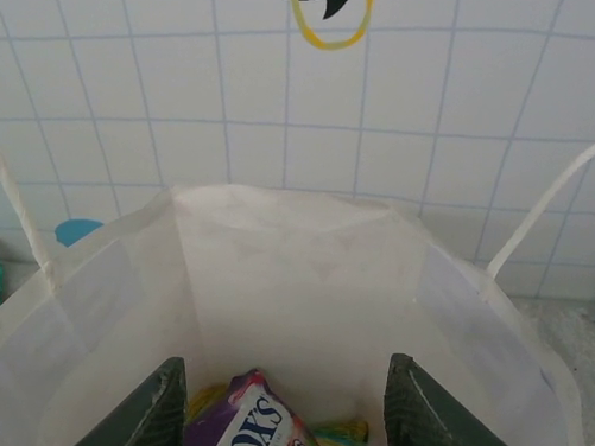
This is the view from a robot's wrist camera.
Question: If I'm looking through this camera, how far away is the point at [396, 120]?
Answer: 17.4 inches

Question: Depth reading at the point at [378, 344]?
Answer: 11.1 inches

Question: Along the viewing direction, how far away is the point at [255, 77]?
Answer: 17.0 inches

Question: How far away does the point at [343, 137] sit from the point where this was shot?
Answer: 18.0 inches

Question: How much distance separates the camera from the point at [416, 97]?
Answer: 16.8 inches

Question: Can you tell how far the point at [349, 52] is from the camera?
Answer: 16.1 inches

